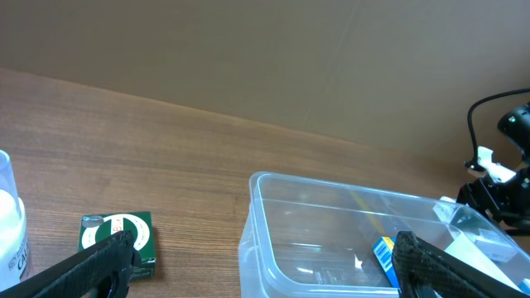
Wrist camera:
Prompt: If the gripper's lateral error is its position minus the white bottle near (15, 269)'s, with rightward positive in the camera view, is that error positive or negative?
Response: positive

Prompt: To push the white bottle near (15, 269) toward the gripper, which side of it should your hand go on, left or right, as seen from the camera?
Response: left

